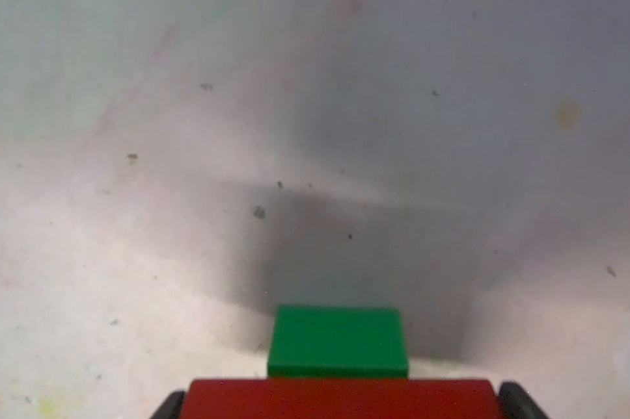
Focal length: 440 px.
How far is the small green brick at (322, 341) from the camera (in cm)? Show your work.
Physical size ≈ 3.1 cm
Opposite edges: (272, 341), (404, 342)
Size in pixels = √((404 - 272)² + (342 - 341)²) = 132 px
Depth = focal length × physical size / size in pixels = 440 × 3.1 / 132 = 10.3 cm
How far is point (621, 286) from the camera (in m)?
0.11
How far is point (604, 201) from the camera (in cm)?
10.5
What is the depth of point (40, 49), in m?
0.09
